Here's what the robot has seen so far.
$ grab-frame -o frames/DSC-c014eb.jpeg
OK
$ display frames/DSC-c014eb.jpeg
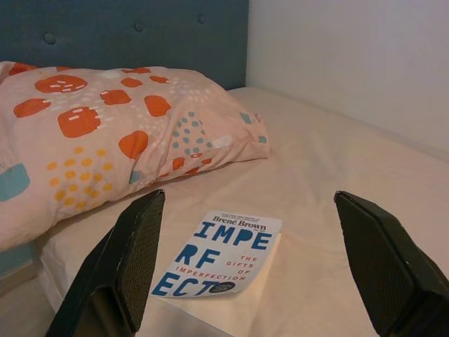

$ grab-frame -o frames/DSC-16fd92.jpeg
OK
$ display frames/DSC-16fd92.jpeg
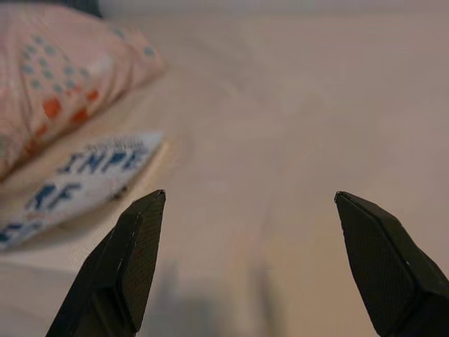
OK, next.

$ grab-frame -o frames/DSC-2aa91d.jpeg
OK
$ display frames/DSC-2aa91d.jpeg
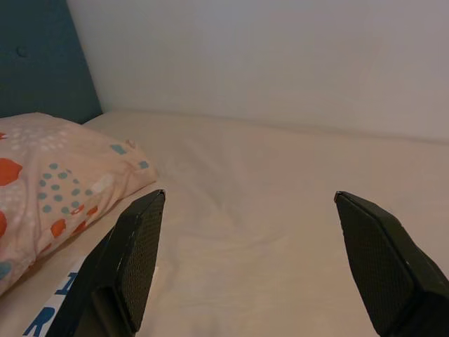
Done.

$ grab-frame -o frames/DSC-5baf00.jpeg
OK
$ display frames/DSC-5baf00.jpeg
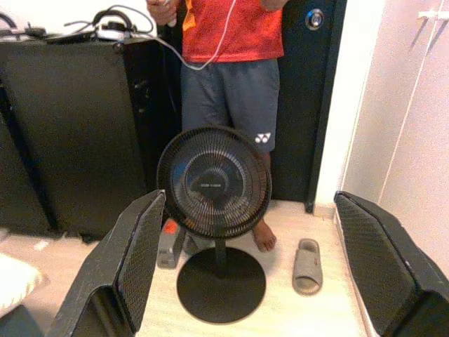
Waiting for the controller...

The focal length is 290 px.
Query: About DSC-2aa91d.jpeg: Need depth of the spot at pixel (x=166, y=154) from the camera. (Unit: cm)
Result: about 76.7 centimeters
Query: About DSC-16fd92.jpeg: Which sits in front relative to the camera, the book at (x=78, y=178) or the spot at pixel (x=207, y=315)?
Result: the spot at pixel (x=207, y=315)
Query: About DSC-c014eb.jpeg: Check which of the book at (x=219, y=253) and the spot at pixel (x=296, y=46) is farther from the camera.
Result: the spot at pixel (x=296, y=46)
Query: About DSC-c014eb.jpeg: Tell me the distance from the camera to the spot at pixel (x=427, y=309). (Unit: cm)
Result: about 6.6 centimeters
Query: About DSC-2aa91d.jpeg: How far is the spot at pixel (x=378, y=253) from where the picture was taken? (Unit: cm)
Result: about 8.0 centimeters
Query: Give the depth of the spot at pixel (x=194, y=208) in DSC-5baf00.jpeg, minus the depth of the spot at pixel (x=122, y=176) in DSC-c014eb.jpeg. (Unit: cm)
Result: 32.9 centimeters
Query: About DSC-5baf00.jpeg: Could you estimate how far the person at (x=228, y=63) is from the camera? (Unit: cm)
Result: about 88.1 centimeters
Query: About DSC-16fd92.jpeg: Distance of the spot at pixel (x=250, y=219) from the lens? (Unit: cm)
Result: about 28.0 centimeters
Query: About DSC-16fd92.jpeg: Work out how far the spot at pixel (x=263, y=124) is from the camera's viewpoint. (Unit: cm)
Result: about 40.5 centimeters
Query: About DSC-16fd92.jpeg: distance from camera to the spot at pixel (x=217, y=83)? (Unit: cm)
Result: about 51.9 centimeters
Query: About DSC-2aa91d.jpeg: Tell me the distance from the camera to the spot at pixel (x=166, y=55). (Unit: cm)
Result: about 86.3 centimeters
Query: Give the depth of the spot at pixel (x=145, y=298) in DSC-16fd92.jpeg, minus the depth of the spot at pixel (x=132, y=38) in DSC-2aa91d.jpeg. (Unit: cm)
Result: -77.5 centimeters
